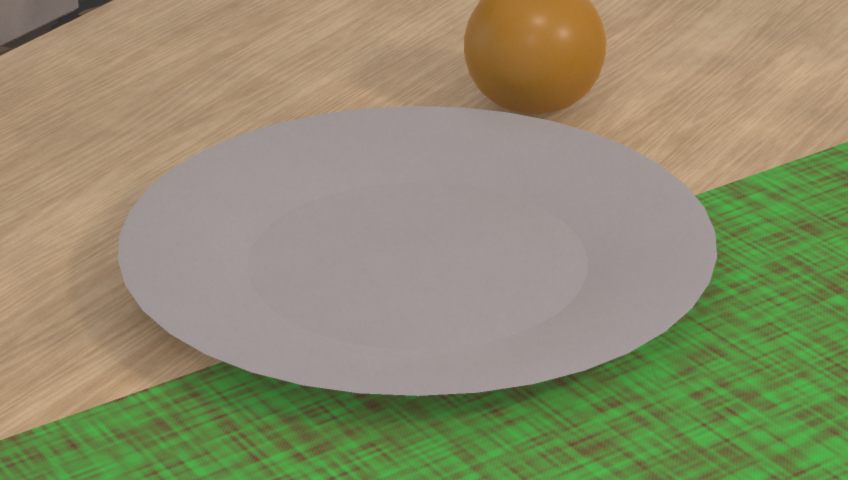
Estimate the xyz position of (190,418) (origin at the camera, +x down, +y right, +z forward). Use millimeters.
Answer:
(67, -87, 792)

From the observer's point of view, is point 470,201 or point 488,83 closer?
point 470,201

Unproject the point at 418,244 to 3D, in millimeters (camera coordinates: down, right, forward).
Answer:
(2, -2, 900)

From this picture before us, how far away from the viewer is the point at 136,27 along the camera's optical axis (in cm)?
111.7

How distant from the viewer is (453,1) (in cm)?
114.7

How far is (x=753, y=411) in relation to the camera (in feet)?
2.606

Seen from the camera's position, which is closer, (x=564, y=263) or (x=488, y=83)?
(x=564, y=263)

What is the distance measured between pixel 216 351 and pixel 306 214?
13.6 centimetres

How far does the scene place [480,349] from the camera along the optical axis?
0.821m

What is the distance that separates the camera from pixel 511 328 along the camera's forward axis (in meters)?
0.840

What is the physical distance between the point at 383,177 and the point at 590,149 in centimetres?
9.4

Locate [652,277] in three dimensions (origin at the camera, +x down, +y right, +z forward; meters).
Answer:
(0.015, 0.092, 0.858)

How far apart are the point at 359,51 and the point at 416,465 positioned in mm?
371

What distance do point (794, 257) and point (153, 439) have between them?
289 mm

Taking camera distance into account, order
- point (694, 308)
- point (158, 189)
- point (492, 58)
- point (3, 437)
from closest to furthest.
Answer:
point (3, 437) < point (694, 308) < point (158, 189) < point (492, 58)

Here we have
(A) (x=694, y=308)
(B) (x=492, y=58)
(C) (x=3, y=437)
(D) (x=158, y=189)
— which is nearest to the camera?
(C) (x=3, y=437)

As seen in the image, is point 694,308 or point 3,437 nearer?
point 3,437

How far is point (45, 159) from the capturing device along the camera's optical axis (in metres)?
0.982

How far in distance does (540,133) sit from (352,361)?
0.205m

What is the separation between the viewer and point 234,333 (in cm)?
82.0

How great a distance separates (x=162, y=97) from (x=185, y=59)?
4.6cm

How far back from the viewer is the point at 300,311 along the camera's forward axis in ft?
2.794

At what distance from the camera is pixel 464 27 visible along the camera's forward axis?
1116 millimetres
